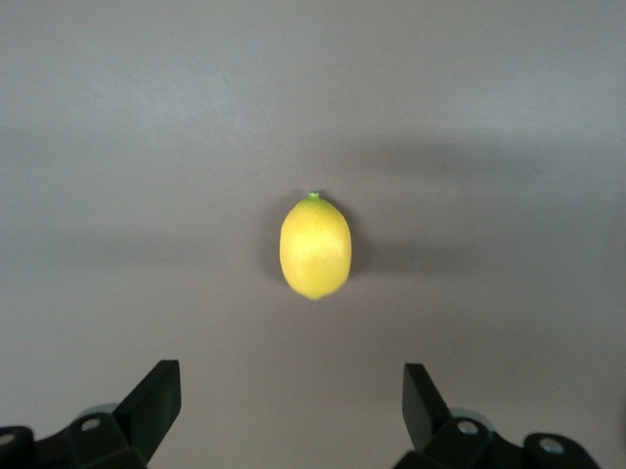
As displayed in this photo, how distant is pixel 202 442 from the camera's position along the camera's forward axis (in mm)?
427

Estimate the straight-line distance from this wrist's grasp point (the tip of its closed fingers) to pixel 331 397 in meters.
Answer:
0.273

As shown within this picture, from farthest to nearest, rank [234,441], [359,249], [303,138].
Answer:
1. [234,441]
2. [359,249]
3. [303,138]

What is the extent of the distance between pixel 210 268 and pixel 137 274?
0.242 ft

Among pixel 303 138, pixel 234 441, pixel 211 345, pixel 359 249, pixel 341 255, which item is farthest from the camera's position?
pixel 234 441

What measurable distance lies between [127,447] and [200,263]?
0.282 metres

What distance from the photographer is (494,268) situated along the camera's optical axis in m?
0.374

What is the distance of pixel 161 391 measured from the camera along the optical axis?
0.443 ft

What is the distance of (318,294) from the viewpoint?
13.03 inches

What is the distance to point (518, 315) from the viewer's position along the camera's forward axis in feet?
1.272

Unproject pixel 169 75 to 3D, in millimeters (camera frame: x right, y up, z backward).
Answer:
(-126, 141, -325)

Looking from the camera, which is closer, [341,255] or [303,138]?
[341,255]

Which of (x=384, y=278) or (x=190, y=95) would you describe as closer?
(x=190, y=95)

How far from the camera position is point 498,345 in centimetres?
39.7

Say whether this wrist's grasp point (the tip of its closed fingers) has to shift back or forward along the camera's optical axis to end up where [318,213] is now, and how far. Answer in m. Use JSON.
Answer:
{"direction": "forward", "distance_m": 0.154}

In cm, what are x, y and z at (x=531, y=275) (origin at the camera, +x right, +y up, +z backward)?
(21.5, -3.6, -37.6)

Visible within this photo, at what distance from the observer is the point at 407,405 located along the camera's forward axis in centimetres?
14.3

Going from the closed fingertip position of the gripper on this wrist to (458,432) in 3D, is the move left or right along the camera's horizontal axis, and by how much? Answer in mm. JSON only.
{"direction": "right", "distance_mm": 49}

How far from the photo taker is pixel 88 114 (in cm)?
33.3

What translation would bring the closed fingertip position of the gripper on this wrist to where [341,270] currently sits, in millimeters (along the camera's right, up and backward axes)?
(32, 36, -156)

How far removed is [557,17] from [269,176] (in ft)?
0.913

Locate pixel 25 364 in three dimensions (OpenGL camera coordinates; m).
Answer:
(-0.309, -0.135, -0.400)

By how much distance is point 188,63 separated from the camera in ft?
1.060

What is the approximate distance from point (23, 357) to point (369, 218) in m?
0.389

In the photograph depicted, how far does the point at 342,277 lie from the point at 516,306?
195 mm

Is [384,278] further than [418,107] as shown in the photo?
Yes

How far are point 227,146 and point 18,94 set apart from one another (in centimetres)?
18.6
